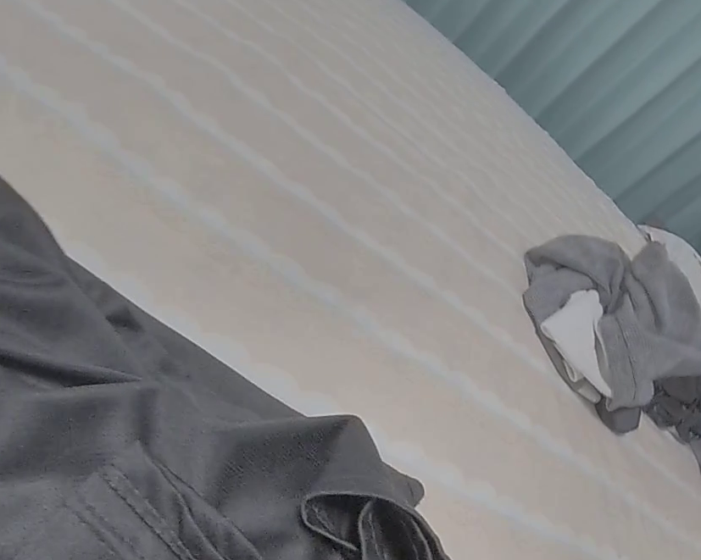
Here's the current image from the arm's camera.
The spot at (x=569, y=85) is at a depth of 134.6 cm.
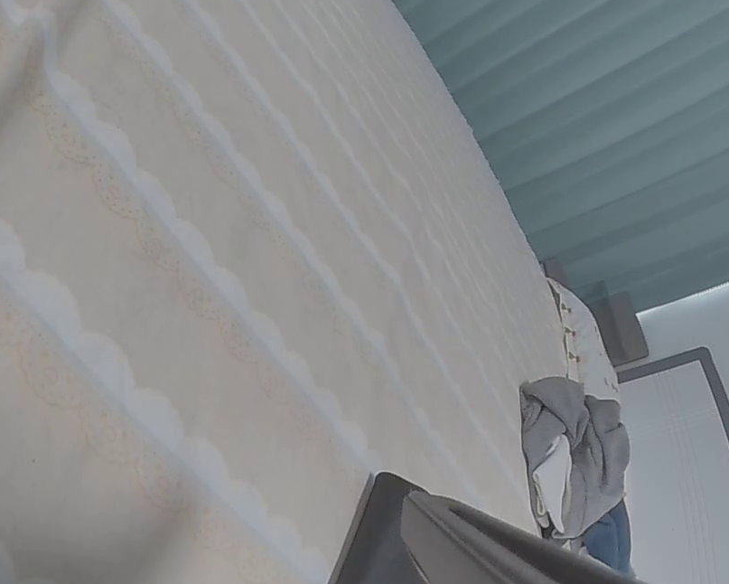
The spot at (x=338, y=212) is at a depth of 34.5 cm.
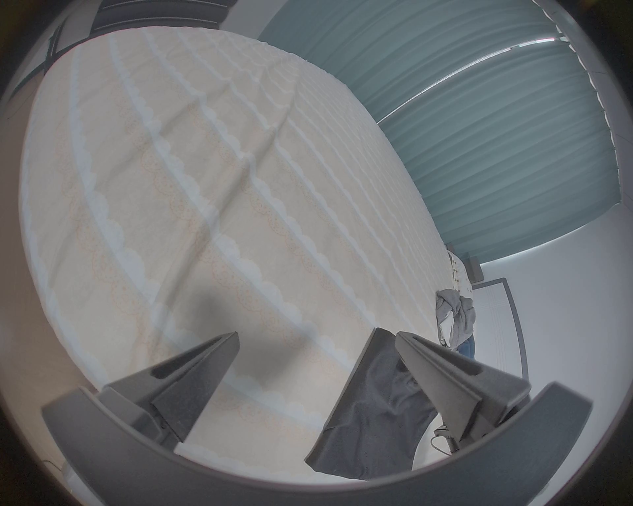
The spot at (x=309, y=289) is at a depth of 18.6 cm.
